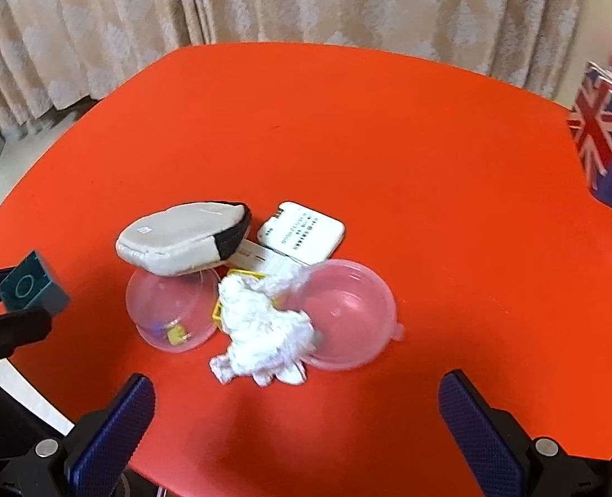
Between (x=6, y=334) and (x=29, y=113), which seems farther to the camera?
(x=29, y=113)

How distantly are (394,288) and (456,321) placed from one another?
0.141ft

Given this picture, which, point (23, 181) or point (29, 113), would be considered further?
point (29, 113)

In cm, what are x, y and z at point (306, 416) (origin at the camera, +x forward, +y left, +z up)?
(15.7, -0.1, -8.4)

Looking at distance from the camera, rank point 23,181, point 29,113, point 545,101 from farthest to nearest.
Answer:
1. point 29,113
2. point 545,101
3. point 23,181

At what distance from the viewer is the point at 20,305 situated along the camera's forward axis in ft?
0.400

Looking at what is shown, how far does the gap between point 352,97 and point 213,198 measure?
0.188 m

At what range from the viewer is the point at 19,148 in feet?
4.568

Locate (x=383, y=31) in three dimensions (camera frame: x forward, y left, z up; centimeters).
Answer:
(96.6, -26.5, 74.0)

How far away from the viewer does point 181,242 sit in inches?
6.40

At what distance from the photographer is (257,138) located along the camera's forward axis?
0.973ft

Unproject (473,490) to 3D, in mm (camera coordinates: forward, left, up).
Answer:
(125, -87, -119)

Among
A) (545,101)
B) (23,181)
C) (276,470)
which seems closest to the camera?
(276,470)

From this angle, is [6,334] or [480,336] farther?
[480,336]

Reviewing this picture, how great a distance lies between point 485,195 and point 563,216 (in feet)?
0.260

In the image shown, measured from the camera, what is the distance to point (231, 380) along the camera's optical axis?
170 mm

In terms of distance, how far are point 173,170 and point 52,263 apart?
0.133 meters

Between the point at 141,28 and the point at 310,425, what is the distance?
1.368 meters

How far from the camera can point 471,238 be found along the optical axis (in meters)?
0.219

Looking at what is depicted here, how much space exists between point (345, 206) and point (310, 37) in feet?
3.498

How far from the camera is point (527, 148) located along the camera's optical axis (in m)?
0.284

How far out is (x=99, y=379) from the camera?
17.0 cm

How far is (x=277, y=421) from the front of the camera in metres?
0.156
